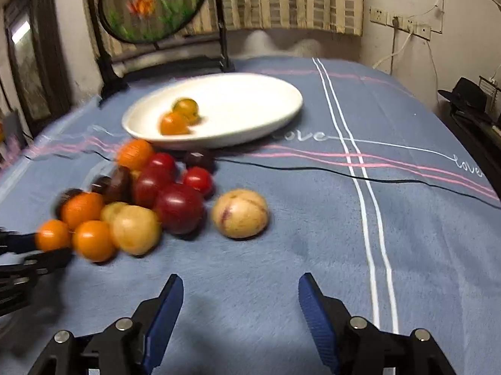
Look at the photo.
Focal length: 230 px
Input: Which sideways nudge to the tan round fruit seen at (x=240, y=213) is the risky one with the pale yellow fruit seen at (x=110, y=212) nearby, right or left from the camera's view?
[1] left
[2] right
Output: 1
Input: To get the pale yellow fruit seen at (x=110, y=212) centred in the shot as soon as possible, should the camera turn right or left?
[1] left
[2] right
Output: 1
